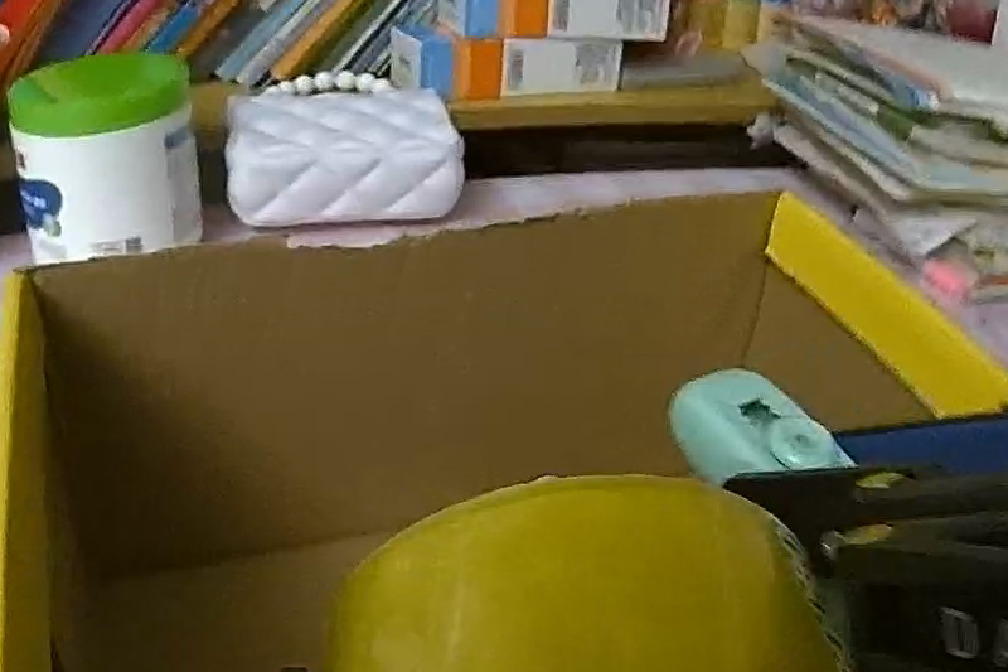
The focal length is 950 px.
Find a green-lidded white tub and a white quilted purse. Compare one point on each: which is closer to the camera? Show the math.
Green-lidded white tub: pixel (107, 160), depth ≈ 41.4 cm
White quilted purse: pixel (344, 154), depth ≈ 46.9 cm
Comparison: 41.4 < 46.9
Closer to the camera: green-lidded white tub
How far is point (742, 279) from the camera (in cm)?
29.6
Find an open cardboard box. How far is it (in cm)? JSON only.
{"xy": [363, 400], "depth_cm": 28.6}
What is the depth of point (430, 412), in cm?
29.6
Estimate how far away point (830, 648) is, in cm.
11.5
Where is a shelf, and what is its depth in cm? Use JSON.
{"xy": [566, 109], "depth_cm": 57.7}
